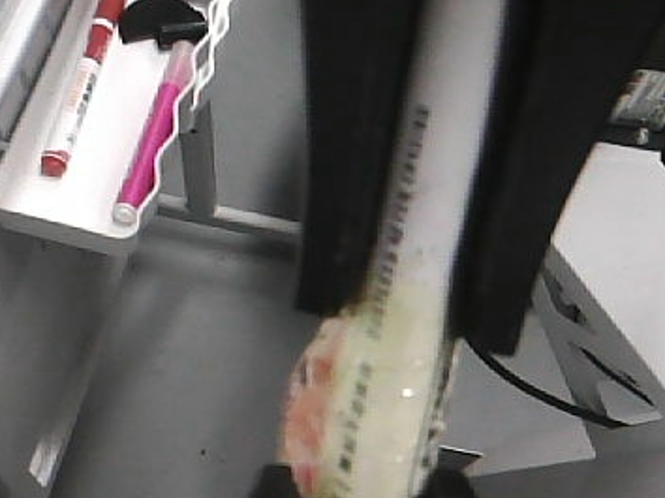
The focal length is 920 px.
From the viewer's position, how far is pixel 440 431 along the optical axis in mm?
114

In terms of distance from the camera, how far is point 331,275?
0.11m

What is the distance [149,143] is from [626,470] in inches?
14.34

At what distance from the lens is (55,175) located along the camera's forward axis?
539 millimetres

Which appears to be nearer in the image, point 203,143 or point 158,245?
point 203,143

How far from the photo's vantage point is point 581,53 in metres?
0.10

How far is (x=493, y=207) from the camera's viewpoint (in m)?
0.10

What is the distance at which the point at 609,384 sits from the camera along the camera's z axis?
59.2 centimetres

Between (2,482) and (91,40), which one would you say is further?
(2,482)

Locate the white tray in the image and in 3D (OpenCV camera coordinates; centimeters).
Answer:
(46,220), at (-15.6, -1.5, 51.4)

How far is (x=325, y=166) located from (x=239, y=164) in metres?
1.22

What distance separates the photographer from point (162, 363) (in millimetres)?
1207

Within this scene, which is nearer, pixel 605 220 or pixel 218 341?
pixel 605 220

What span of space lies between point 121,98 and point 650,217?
32.6 centimetres

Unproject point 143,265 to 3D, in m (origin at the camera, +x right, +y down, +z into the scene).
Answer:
(-0.254, 0.023, 1.257)

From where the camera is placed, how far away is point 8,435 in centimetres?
62.6

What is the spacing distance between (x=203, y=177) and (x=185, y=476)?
1.210ft

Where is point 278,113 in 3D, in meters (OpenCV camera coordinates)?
(-0.078, -0.197, 1.361)

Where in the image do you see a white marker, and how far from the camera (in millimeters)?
(438,143), 104 millimeters
